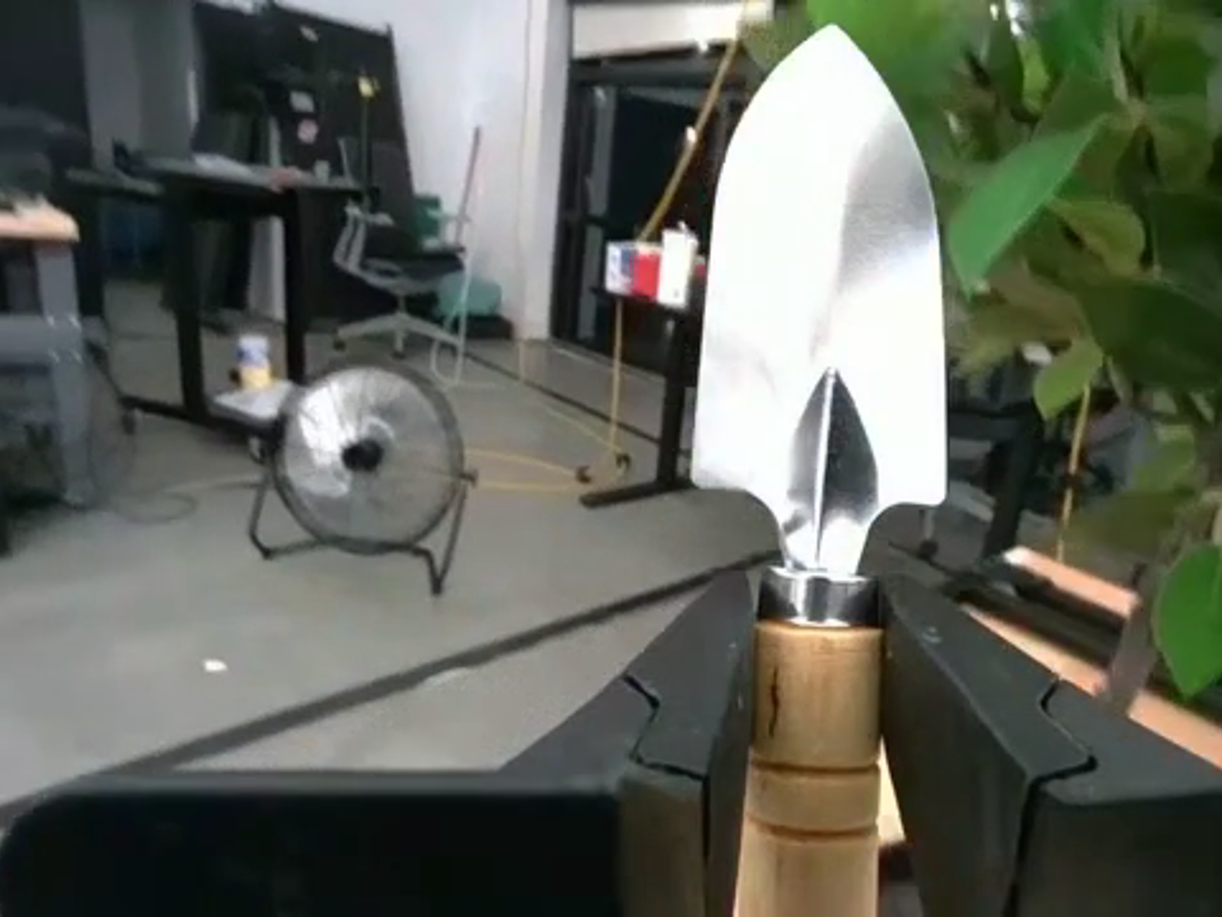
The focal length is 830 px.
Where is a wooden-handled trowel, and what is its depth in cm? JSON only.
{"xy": [818, 436], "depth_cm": 10.6}
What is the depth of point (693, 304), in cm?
262.9
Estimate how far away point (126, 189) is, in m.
2.768
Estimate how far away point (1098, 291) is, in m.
0.151
